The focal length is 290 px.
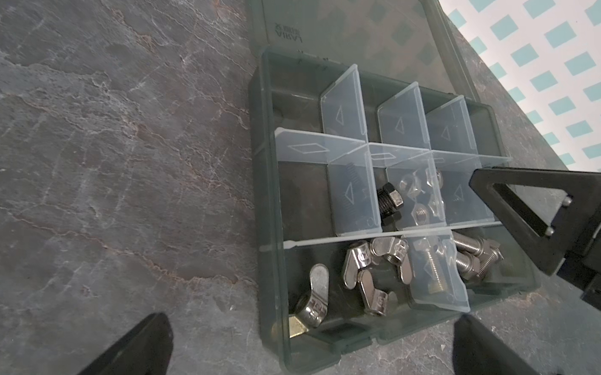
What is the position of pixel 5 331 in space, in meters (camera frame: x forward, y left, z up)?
(0.147, 0.143, -0.065)

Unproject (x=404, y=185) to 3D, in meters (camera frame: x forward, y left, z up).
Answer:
(0.270, -0.100, 0.003)

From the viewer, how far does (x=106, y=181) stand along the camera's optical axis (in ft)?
0.587

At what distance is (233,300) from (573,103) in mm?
638

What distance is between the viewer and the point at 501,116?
0.448 metres

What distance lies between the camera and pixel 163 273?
18.3 centimetres

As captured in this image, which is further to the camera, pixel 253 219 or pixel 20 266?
pixel 253 219

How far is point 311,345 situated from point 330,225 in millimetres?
90

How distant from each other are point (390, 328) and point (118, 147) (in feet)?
0.705

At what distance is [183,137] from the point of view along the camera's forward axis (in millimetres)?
206

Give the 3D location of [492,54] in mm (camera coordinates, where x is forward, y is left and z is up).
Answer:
(487, -344, 222)

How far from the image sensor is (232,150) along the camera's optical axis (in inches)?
8.73

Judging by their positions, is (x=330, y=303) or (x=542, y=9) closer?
(x=330, y=303)

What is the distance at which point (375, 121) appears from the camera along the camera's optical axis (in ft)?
0.986

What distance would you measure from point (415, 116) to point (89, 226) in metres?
0.258

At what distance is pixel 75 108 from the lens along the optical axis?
17.9cm

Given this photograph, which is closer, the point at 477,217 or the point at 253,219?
the point at 253,219

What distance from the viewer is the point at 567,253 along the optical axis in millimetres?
181

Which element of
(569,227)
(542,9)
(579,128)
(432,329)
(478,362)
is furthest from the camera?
(579,128)

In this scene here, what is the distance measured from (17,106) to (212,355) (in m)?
0.179

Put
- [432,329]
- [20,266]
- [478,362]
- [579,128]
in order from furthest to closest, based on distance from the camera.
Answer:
[579,128], [432,329], [20,266], [478,362]

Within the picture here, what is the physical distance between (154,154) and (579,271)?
0.285m

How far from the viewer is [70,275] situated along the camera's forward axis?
0.533 feet
